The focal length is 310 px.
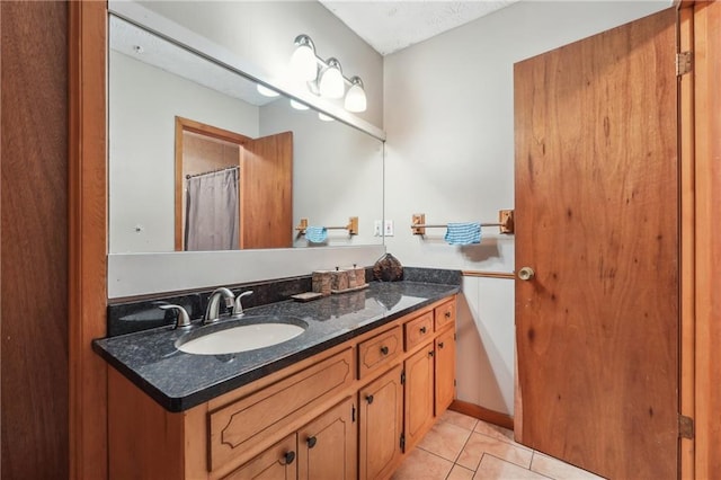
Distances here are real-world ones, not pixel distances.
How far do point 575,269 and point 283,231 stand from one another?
1423 mm

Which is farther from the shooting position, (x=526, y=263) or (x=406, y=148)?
(x=406, y=148)

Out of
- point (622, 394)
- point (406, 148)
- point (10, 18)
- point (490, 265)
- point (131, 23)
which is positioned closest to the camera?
point (10, 18)

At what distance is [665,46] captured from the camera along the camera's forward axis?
1.25 meters

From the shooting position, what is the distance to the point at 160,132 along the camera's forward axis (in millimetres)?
1124

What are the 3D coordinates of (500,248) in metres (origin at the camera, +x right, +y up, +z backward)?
(0.81, -0.05, -1.79)

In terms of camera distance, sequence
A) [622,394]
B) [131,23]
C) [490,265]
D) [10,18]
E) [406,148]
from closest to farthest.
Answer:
[10,18]
[131,23]
[622,394]
[490,265]
[406,148]

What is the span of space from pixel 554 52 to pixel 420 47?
872 mm

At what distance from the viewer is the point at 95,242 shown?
3.07 feet

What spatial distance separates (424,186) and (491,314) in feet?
2.97

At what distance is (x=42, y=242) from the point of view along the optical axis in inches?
35.8

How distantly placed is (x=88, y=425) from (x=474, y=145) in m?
2.09

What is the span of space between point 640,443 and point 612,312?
0.56 metres

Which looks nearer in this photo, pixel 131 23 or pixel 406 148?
pixel 131 23

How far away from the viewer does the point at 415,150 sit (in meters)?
2.11

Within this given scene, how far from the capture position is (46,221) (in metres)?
0.92

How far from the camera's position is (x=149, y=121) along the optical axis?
1.09 meters

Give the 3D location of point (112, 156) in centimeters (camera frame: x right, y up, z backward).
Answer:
(-80, 27, -100)

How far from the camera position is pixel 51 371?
3.00 feet

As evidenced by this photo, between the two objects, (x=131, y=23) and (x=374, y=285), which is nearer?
(x=131, y=23)

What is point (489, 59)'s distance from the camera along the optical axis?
72.4 inches

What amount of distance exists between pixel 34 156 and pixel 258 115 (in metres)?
0.80

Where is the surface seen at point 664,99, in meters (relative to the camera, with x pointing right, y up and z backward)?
(1.23, 0.57, -1.25)
